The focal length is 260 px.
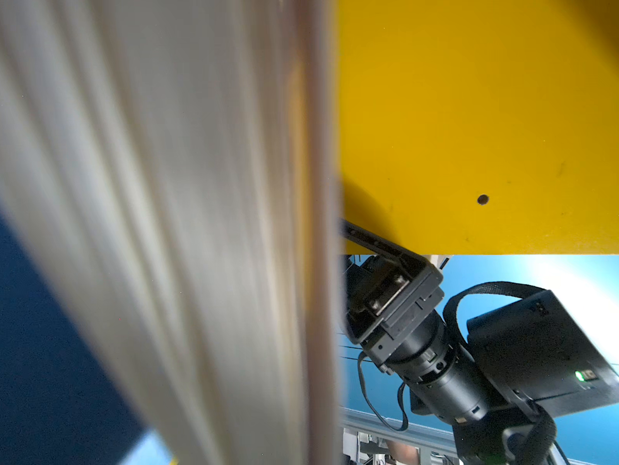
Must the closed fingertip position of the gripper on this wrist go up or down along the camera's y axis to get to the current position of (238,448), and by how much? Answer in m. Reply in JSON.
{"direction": "down", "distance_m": 0.018}

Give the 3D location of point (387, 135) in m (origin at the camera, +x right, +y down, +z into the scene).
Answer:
(0.049, -0.058, 0.174)

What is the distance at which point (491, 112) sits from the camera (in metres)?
0.157

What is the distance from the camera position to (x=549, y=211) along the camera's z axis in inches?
6.65

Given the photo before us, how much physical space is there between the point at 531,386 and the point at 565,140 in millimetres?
151

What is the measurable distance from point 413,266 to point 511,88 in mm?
102

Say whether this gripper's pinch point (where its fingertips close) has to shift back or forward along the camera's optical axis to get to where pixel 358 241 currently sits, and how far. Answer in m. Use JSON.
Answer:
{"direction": "forward", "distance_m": 0.074}

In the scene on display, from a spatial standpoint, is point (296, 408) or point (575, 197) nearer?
point (296, 408)

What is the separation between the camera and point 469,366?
0.731ft

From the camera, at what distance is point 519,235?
6.96 inches

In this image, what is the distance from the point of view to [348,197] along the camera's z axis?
195 millimetres

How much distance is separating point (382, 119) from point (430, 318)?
0.143 meters

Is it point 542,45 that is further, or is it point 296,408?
point 542,45

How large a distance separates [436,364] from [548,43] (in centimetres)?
19.6

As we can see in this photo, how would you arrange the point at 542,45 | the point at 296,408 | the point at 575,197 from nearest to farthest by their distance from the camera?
the point at 296,408, the point at 542,45, the point at 575,197

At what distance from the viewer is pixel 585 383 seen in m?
0.188

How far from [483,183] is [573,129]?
0.043m

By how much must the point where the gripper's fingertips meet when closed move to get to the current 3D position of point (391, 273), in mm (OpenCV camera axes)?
(61, -26, 74)

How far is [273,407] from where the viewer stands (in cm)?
7.1

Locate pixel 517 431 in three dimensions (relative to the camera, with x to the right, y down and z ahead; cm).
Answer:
(15.5, 13.9, 21.9)

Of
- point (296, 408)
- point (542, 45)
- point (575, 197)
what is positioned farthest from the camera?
point (575, 197)

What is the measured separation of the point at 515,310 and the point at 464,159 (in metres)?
0.116

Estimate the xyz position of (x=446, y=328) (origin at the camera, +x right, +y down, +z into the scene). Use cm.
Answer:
(11.0, 7.3, 22.8)

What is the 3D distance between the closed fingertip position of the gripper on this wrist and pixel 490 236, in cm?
16.0

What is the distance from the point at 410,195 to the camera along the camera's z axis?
0.604 feet

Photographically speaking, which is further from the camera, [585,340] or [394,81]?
[585,340]

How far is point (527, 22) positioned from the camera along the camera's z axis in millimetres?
140
